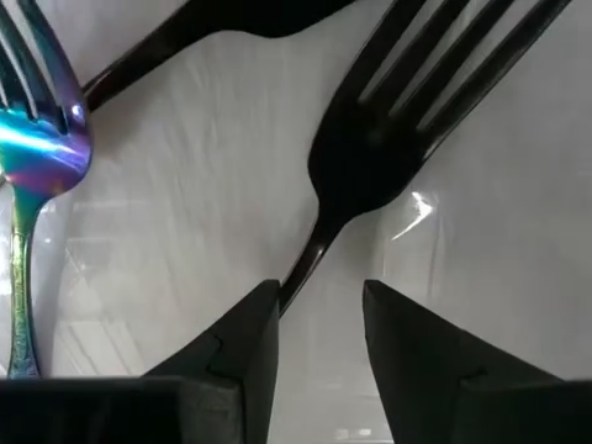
> How far do I need to slide sideways to line up with the iridescent blue fork at pixel [28, 160]?
left by 6.4cm
> From the camera, how far is the iridescent blue fork at pixel [28, 160]?
approx. 8.4cm
> In the gripper frame, how far must I translate up or down so I'm aligned with the iridescent blue fork at pixel [28, 160]?
up by 4.0cm
